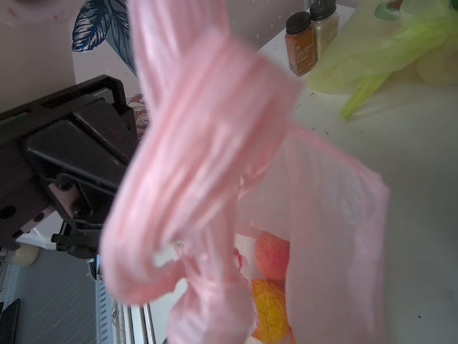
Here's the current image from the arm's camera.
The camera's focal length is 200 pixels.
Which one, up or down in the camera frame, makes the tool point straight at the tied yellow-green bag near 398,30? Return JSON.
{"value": "up"}

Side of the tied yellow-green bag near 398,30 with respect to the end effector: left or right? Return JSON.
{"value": "right"}

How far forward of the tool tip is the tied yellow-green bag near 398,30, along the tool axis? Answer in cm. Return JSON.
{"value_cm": 20.8}

